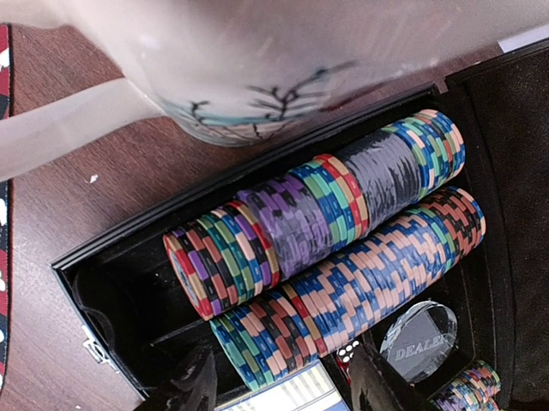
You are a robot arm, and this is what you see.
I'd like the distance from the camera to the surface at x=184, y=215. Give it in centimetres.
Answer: 11.3
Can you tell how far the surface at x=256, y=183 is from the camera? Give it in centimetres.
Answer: 11.6
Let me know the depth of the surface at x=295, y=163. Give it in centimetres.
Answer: 11.8
